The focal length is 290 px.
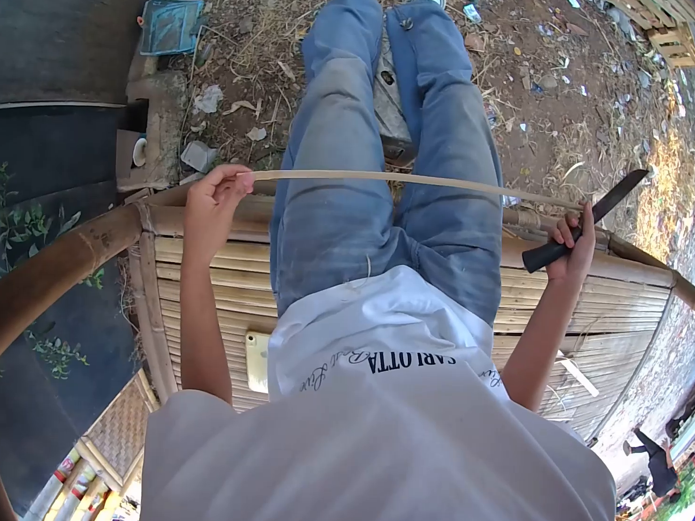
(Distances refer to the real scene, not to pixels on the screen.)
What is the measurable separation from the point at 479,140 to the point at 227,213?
1.171 feet

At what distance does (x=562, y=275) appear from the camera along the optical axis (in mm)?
317

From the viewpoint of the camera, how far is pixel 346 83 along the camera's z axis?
354 mm

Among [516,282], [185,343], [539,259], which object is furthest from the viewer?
[516,282]

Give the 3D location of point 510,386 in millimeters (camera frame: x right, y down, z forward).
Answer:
(234, 178, 335)

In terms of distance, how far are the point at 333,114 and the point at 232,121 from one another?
833mm

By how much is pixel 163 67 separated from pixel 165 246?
1096 millimetres

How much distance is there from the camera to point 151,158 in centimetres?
93.0

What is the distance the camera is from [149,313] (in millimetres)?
494

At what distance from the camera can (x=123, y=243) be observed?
0.374 meters

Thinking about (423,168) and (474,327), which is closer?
(474,327)

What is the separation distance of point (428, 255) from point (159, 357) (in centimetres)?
59.8

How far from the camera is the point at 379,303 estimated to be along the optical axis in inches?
12.36

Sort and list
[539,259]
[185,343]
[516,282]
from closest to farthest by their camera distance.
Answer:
[185,343]
[539,259]
[516,282]

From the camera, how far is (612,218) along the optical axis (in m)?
1.039

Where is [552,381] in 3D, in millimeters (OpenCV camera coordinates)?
(535, 313, 563)

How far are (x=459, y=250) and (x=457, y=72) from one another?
0.308 metres

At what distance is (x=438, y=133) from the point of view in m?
0.379

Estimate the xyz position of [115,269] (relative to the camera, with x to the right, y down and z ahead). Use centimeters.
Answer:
(-104.5, 4.0, 99.1)

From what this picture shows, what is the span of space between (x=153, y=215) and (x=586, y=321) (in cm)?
96.5

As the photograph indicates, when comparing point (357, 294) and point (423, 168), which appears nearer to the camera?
point (357, 294)

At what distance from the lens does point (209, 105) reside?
96.4cm
